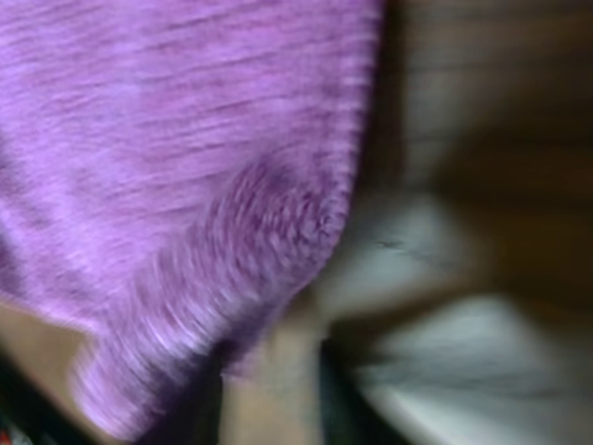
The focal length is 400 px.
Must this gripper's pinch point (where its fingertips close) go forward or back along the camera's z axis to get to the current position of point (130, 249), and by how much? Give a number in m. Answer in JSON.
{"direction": "forward", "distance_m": 0.020}

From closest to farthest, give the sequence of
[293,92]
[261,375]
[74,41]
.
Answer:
[293,92]
[74,41]
[261,375]

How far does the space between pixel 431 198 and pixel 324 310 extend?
0.120ft

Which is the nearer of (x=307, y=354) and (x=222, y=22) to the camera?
(x=222, y=22)

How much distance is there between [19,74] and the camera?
0.106 m

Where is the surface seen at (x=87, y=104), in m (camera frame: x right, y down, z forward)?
(-0.052, -0.029, 0.096)

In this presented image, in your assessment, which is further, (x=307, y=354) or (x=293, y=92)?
(x=307, y=354)

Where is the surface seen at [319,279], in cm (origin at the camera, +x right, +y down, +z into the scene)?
(0.5, 1.2, 8.4)

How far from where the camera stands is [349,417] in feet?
0.244

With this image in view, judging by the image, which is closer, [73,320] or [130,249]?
[130,249]

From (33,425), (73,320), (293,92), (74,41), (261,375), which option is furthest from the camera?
(33,425)

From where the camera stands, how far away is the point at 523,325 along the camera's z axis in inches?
2.59

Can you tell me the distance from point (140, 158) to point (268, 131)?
39 mm

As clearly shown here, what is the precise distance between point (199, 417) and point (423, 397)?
1.80 inches

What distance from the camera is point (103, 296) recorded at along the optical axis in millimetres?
134

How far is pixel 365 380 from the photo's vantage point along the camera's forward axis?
72 mm

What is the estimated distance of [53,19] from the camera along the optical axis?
89 mm

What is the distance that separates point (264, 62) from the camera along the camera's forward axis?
0.220ft

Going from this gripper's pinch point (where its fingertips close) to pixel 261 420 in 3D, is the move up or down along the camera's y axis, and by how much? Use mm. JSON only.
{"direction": "down", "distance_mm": 29}

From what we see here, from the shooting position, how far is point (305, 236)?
76 millimetres

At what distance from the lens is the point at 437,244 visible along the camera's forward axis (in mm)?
66

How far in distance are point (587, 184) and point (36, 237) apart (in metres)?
0.162

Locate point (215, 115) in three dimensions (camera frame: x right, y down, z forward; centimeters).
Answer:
(-1.6, -2.1, 7.8)

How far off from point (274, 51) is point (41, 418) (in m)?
0.363

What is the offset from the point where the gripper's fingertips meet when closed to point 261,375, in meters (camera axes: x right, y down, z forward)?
(-0.003, 0.009, 0.018)

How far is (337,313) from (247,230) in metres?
0.026

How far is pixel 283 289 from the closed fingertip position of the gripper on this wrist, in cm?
2.3
